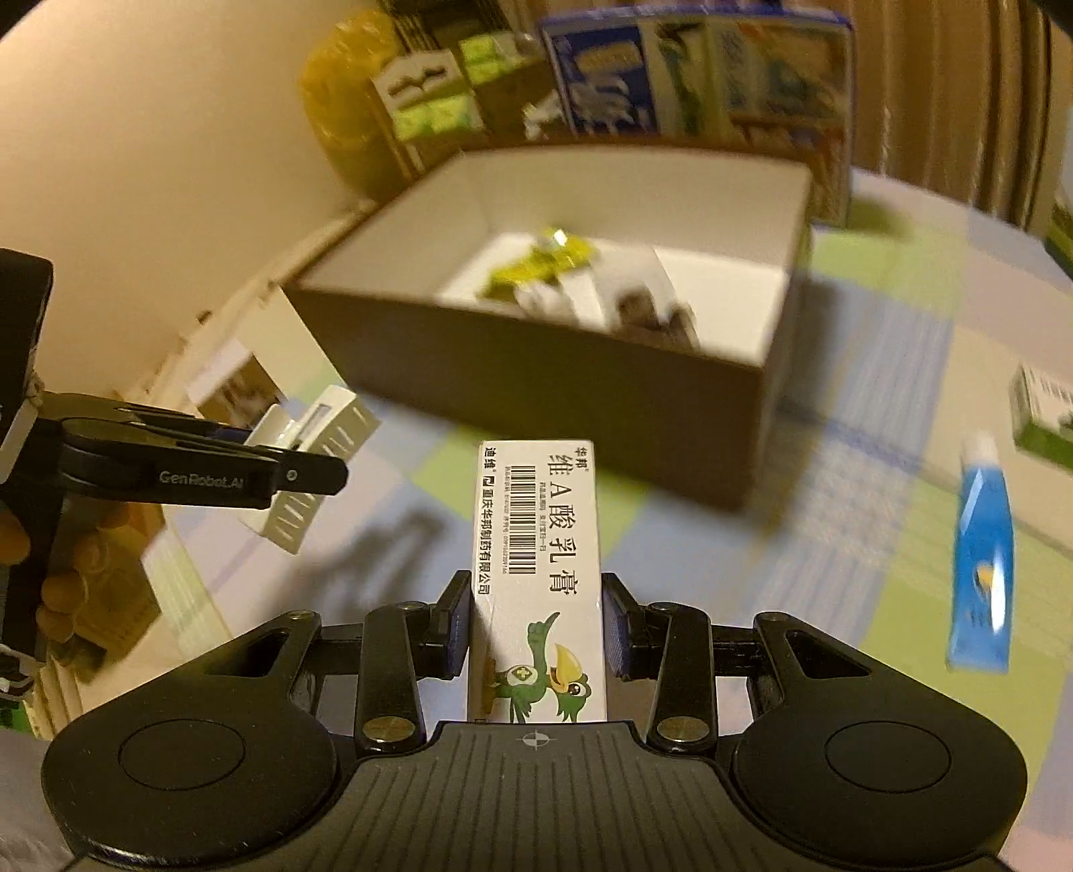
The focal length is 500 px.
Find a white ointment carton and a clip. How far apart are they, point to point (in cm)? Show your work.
White ointment carton: at (540, 576), depth ≈ 12.9 cm
Clip: at (340, 427), depth ≈ 23.6 cm
Gap across the image ≈ 10.9 cm
Depth gap = 23.6 − 12.9 = 10.7 cm
Total distance = √(gap across the image² + depth gap²) = √(10.9² + 10.7²) = 15.3 cm
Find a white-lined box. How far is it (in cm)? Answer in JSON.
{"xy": [603, 375], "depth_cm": 23.0}
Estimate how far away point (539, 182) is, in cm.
43.3
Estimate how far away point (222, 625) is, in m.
0.301
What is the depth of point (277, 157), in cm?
127.1
